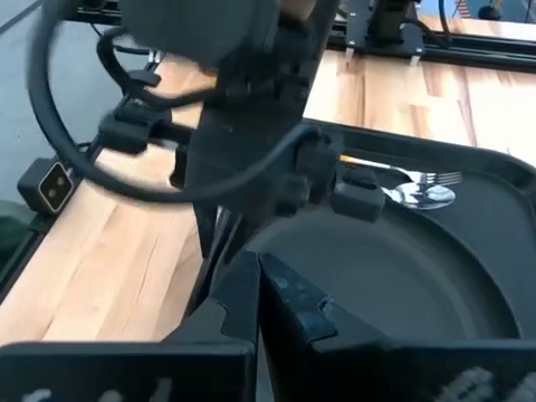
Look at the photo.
Q: Which way does the spoon at (418, 198) travel if it's shoved inward, toward the photo's middle, right or left?
A: left
Q: Which way should the fork at (447, 178) slide to reach the nearer side edge of the photo, right or left?
A: right
